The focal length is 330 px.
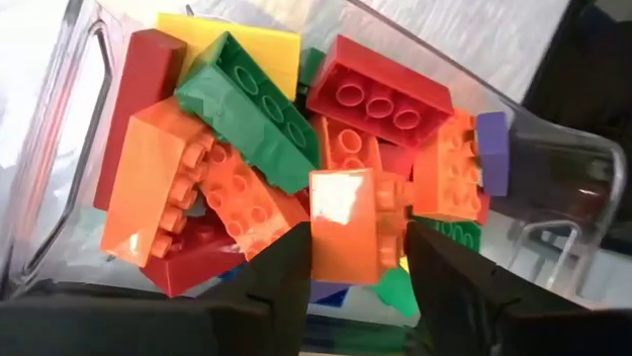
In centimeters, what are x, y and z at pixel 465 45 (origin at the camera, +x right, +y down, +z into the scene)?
(11.4, -10.2, 24.8)

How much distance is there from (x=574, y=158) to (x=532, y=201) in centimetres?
4.2

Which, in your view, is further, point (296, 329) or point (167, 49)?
point (167, 49)

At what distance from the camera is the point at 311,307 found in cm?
25.1

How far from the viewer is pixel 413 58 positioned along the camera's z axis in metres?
0.235

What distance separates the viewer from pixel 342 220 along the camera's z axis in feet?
0.315

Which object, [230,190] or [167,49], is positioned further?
[230,190]

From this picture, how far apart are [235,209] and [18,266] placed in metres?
0.134

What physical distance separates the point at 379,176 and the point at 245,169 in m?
0.070

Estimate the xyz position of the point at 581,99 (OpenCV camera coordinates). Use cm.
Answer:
(42.4, -12.5, 51.3)

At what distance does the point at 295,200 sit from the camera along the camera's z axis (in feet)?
0.527

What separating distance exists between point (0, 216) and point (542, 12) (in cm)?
39.9

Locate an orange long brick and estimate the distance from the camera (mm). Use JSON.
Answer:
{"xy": [356, 227], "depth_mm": 95}

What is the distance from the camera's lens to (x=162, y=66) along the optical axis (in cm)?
12.0

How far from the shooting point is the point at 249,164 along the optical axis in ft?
0.467

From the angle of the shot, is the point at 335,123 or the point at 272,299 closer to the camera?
the point at 272,299

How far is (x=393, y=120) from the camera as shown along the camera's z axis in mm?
164

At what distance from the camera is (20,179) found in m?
0.170
